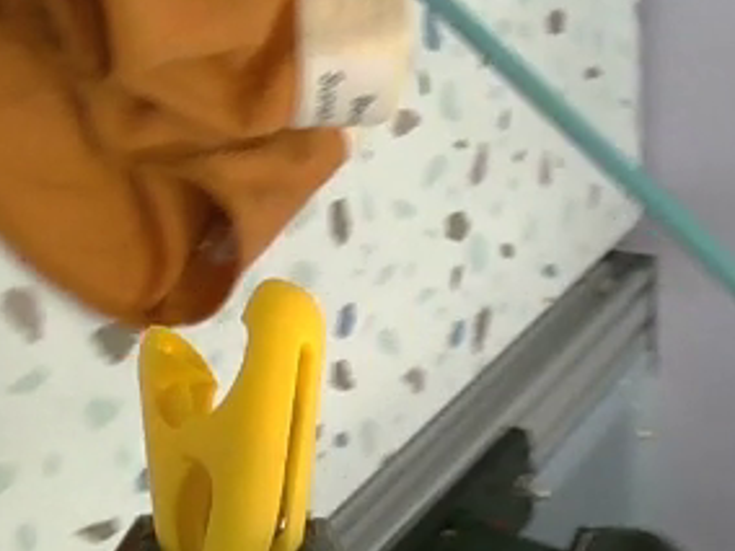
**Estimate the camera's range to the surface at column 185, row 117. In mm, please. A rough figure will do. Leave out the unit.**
323

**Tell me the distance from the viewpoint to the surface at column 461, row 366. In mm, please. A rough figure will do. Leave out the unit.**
549

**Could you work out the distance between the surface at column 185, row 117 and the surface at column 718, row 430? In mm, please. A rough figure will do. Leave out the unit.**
571

